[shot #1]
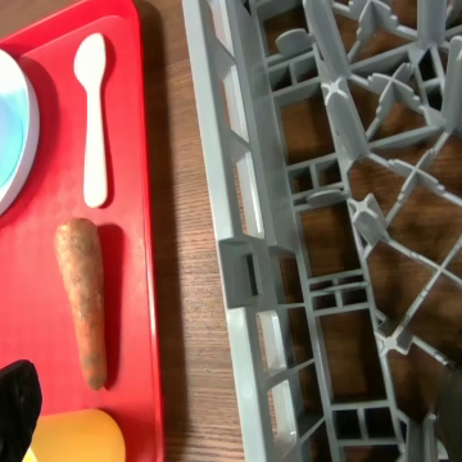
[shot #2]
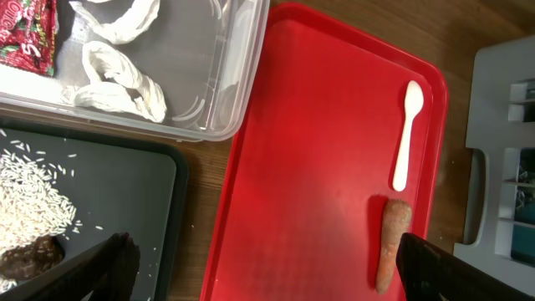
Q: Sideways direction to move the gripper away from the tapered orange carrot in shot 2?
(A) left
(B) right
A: A
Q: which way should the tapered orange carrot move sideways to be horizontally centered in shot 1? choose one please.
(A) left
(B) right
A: B
